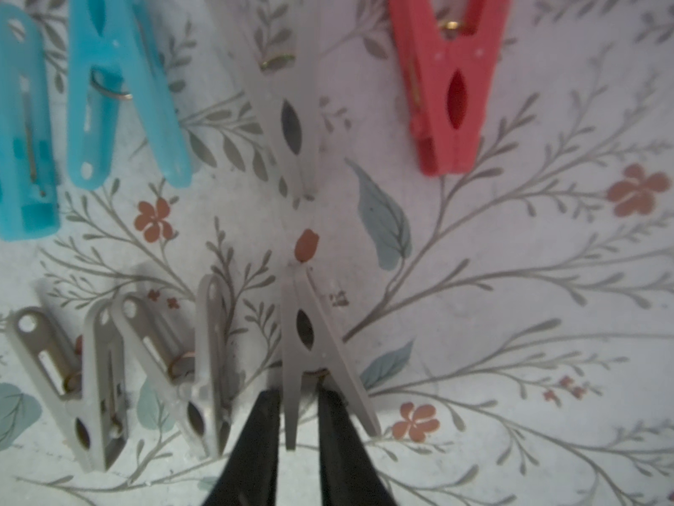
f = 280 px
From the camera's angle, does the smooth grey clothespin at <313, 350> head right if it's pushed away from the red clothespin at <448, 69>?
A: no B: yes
A: no
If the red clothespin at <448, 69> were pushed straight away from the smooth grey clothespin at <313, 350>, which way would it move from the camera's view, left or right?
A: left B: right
B: right
